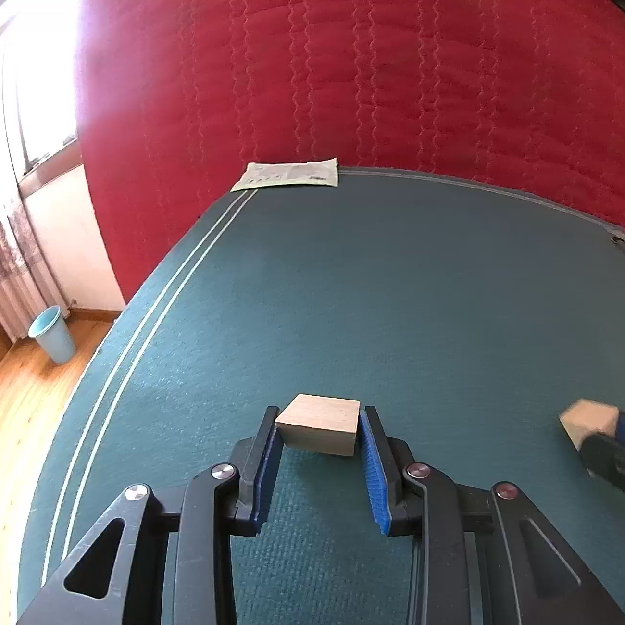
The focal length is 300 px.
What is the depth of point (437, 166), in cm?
41.0
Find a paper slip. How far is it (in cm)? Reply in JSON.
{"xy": [315, 172], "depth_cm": 38.4}
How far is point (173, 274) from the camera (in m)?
0.231
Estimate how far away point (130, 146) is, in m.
0.419
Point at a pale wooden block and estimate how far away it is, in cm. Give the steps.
Pixel: (315, 424)
Opposite edges: (276, 419), (356, 428)
Span in pixels = sqrt((356 - 276)**2 + (428 - 419)**2) = 81 px
Actual span ~ 3.0 cm
Depth = focal length * actual span / span in pixels = 300 * 3.0 / 81 = 11.1 cm
